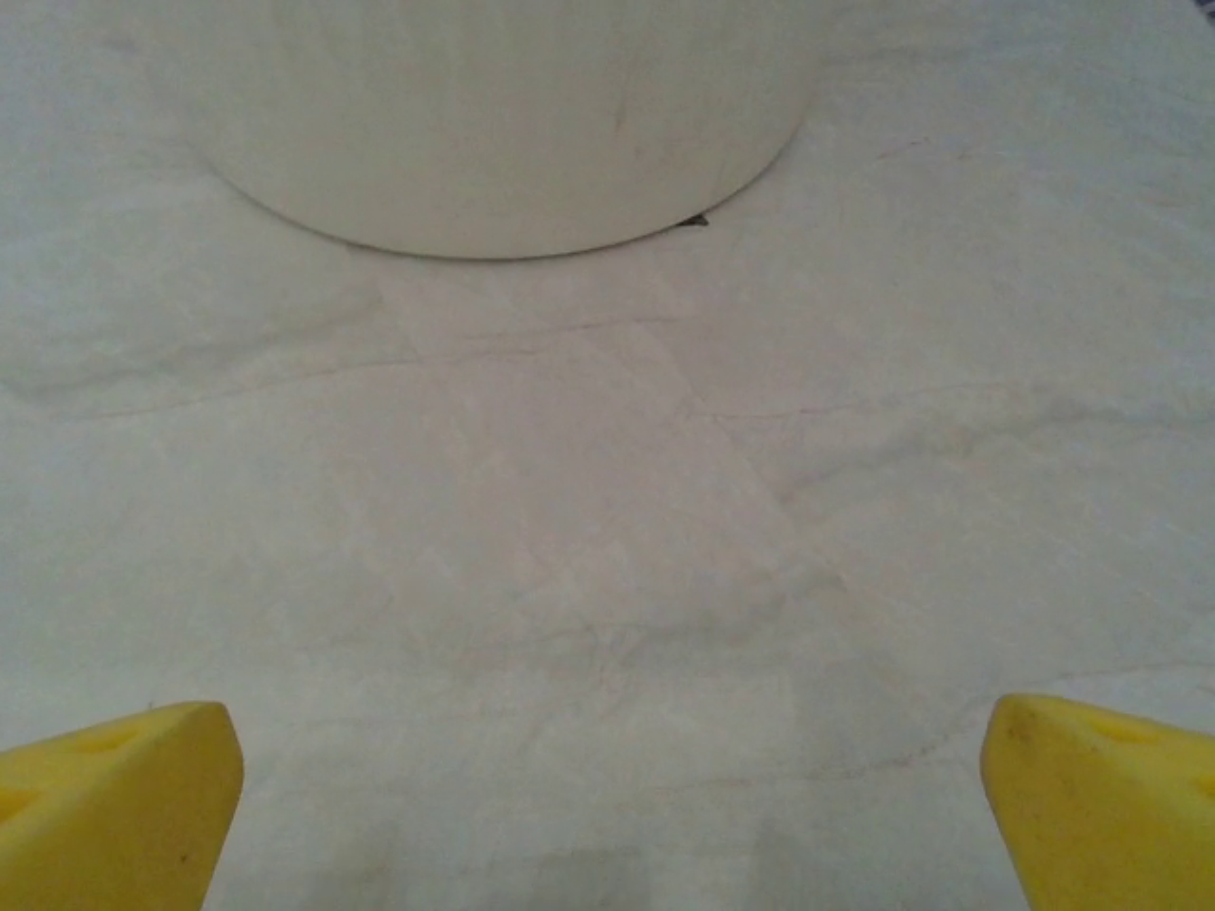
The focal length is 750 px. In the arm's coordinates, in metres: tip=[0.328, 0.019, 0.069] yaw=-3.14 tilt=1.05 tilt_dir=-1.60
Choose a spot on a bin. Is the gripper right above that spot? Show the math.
Bin: pixel (513, 114)
Spot straight below the gripper: (594, 810)
Gap right in the picture ≈ -0.020 m
Gap up in the picture ≈ 0.137 m
Picture right, in the arm's axes = (cos(yaw), sin(yaw)) = (cos(-3.14), sin(-3.14)) = (-1.000, -0.002)
Picture up, in the arm's axes = (-sin(yaw), cos(yaw)) = (0.002, -1.000)
Move = gap right × picture right + gap up × picture up = -0.020 × (-1.000, -0.002) + 0.137 × (0.002, -1.000) = (0.020, -0.137) m
Target = tip + move = (0.328, 0.019) + (0.020, -0.137) = (0.348, -0.118) m
Length of the move = √(0.020² + (-0.137)²) = 0.138 m
Lined up (within 0.02 m)? 0.138 ≥ 0.02, so no
